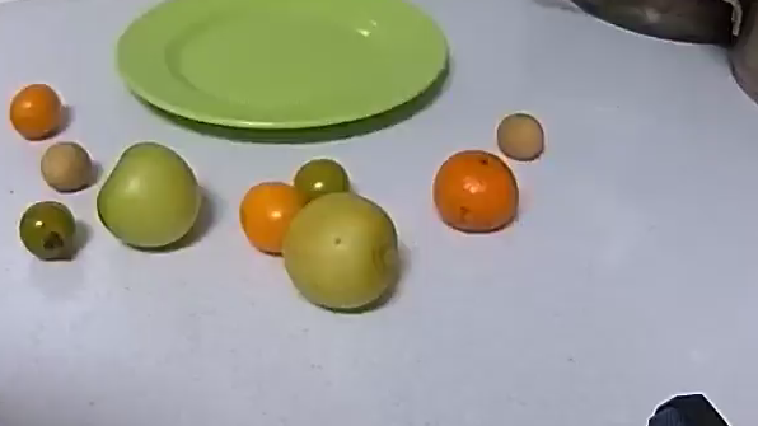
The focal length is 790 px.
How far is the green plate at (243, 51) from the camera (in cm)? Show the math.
Actual span ≈ 22.3 cm
Edge pixels: (116, 53), (447, 53)
Span in the image = 447 - 116 = 331 px
Distance = focal length * actual span / span in the image = 790 * 22.3 / 331 = 53.2 cm
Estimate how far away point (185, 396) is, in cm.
30.4
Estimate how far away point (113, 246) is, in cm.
38.2
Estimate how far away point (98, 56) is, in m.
0.555
